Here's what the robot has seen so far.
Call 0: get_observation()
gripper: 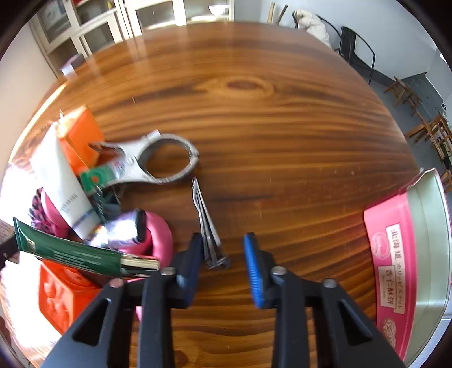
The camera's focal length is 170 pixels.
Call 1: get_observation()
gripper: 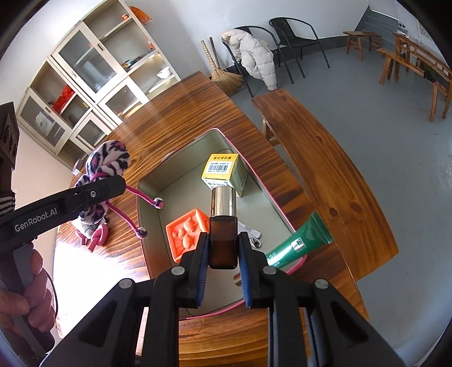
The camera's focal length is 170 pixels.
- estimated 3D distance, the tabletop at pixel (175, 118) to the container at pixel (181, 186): 0.270 m
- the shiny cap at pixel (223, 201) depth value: 0.124 m
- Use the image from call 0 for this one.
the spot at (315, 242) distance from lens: 0.129 m
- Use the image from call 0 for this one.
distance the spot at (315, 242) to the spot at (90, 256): 0.166 m
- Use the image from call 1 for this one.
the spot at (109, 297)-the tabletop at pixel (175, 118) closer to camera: the spot at (109, 297)
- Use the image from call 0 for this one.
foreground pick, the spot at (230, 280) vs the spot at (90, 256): the spot at (90, 256)
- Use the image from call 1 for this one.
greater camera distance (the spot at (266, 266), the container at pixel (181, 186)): the container at pixel (181, 186)
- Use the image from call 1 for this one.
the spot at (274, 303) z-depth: 0.056 m
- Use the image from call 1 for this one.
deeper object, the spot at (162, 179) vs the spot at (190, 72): the spot at (190, 72)
